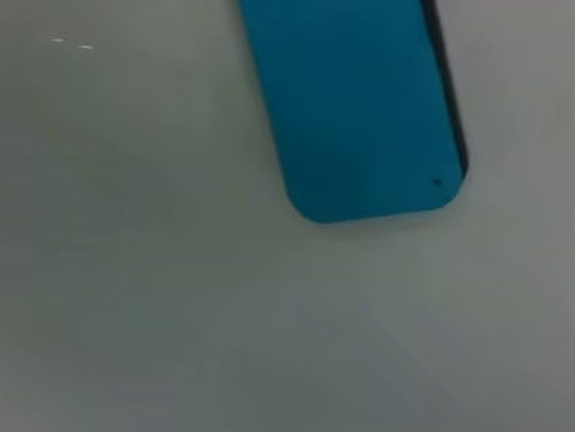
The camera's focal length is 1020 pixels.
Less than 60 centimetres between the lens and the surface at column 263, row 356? yes
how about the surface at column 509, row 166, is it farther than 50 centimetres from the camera no
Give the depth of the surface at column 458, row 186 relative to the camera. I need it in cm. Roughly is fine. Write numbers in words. twenty-eight centimetres
